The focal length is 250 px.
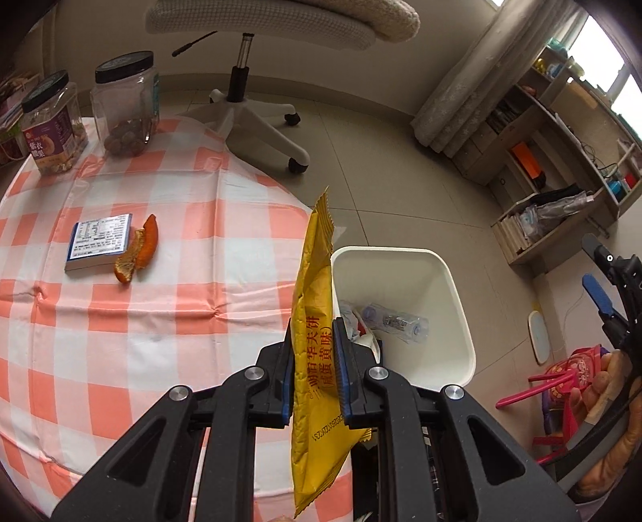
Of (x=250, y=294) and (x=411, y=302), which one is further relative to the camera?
(x=411, y=302)

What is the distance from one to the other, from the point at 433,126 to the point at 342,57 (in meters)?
0.583

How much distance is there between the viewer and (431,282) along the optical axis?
396mm

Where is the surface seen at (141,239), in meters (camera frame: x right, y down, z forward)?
(-0.195, -0.030, 0.226)

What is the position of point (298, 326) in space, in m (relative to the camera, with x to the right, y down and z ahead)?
(-0.007, 0.025, 0.098)

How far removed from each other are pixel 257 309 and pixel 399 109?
145.2 centimetres

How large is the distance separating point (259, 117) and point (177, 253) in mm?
573

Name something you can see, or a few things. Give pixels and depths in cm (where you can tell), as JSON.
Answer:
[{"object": "white trash bin", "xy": [456, 288]}, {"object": "pink stool", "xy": [561, 382]}, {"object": "checked tablecloth", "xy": [161, 304], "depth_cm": 21.6}, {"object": "small blue-and-white box", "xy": [100, 241]}, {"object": "yellow snack wrapper", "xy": [315, 304], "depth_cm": 11.5}]

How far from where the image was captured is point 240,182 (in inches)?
12.50

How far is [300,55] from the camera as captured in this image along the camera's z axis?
33.21 inches

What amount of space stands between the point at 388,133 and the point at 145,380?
1381mm

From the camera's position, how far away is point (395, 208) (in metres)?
0.838

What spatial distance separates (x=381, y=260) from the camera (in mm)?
356

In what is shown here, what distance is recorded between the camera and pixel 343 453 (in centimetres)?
9.8

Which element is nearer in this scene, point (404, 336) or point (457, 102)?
point (404, 336)

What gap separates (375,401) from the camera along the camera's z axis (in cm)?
6.9

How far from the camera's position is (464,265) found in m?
0.840

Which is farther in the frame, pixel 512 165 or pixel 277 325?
pixel 512 165
